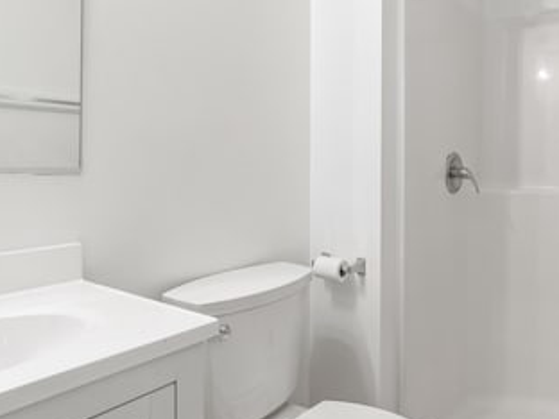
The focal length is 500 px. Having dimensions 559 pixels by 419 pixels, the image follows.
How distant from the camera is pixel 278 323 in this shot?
1.31 metres

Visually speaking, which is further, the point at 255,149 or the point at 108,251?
the point at 255,149

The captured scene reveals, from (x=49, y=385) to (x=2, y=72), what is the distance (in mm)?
691

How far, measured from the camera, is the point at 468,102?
1974 millimetres

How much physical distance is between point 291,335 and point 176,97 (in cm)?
70

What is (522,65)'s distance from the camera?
2.00 metres

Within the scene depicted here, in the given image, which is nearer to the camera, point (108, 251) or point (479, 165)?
point (108, 251)

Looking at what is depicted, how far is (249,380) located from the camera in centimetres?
126

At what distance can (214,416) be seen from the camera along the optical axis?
1.22 meters

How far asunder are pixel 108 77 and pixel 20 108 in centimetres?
20

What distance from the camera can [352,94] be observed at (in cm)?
156

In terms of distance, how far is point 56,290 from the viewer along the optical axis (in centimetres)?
111

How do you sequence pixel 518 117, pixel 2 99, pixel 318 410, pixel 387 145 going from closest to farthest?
pixel 2 99 → pixel 318 410 → pixel 387 145 → pixel 518 117

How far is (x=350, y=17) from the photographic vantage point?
155 cm

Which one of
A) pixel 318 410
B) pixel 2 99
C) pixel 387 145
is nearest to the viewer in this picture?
pixel 2 99

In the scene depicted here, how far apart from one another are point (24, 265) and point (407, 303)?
110 centimetres

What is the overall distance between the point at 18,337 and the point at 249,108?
0.85 meters

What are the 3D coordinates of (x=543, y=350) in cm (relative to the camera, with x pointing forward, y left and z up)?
(197, -110, -58)

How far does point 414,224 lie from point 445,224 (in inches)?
10.2

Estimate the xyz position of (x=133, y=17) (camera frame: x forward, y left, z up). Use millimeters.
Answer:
(1239, 349, 474)

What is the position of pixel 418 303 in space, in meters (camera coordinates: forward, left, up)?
(1.69, -0.49, -0.32)

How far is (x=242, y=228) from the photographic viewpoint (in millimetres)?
1513

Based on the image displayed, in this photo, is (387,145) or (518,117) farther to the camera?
(518,117)
